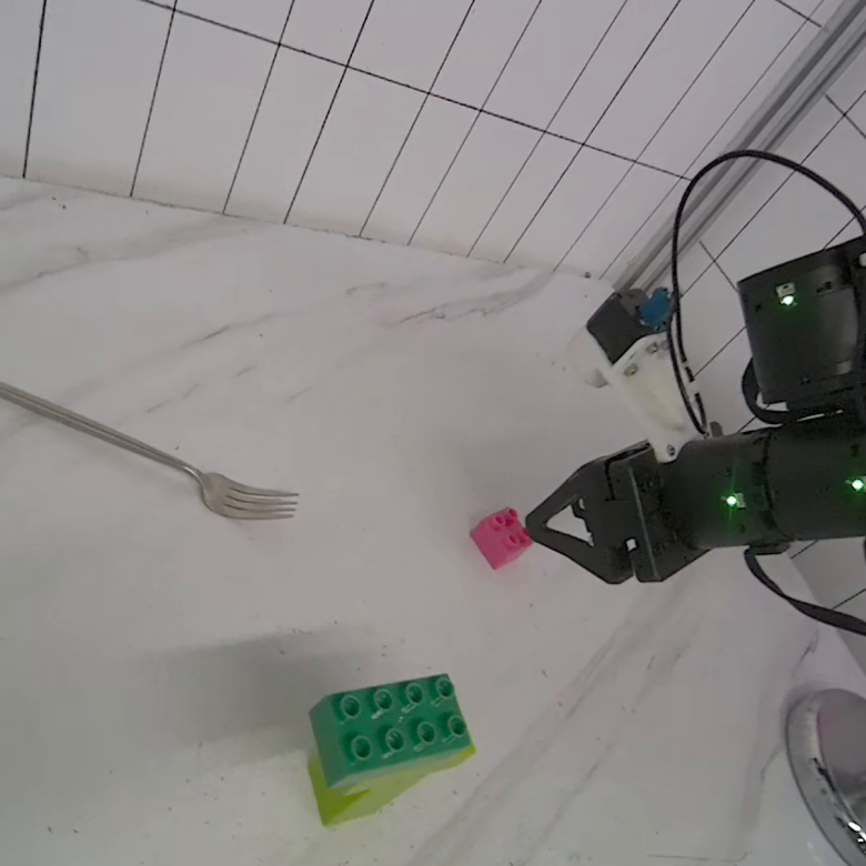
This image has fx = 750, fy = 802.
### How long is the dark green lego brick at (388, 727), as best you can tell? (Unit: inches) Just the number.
2.6

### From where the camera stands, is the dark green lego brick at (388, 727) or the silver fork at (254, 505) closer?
dark green lego brick

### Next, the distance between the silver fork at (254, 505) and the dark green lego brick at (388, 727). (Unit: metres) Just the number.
0.184

